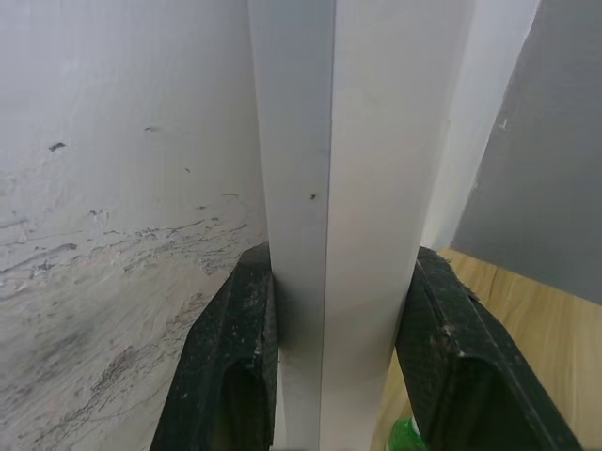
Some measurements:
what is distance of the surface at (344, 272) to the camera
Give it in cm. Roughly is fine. 7 centimetres.
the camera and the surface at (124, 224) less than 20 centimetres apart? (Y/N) Y.
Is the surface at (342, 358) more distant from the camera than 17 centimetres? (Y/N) N.
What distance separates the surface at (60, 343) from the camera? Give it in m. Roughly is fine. 0.09 metres.
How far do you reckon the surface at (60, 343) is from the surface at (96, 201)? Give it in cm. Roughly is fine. 4 centimetres.
